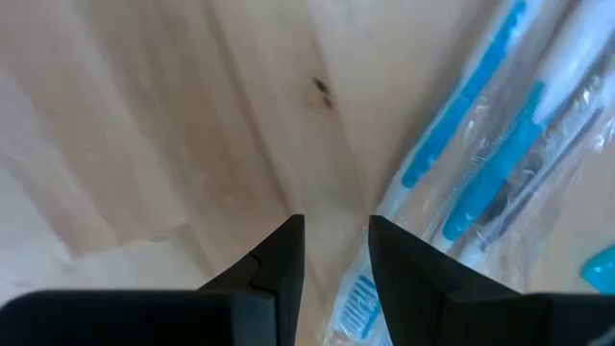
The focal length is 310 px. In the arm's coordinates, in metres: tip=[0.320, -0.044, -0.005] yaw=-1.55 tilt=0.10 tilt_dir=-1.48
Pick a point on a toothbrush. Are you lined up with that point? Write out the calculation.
Toothbrush: pixel (581, 41)
Going straight down, the gripper lands at: (334, 218)
Gap right in the picture ~ 0.071 m
Gap up in the picture ~ 0.061 m
Picture right, in the arm's axes = (cos(yaw), sin(yaw)) = (cos(-1.55), sin(-1.55)) = (0.021, -1.000)
Picture up, in the arm's axes = (-sin(yaw), cos(yaw)) = (1.000, 0.021)
Move = gap right * picture right + gap up * picture up = 0.071 * (0.021, -1.000) + 0.061 * (1.000, 0.021) = (0.062, -0.070) m
New position = tip + move = (0.320, -0.044) + (0.062, -0.070) = (0.382, -0.114) m
Length of the move = sqrt(0.062**2 + (-0.070)**2) = 0.094 m
Lined up (within 0.02 m)? 0.094 >= 0.02, so no
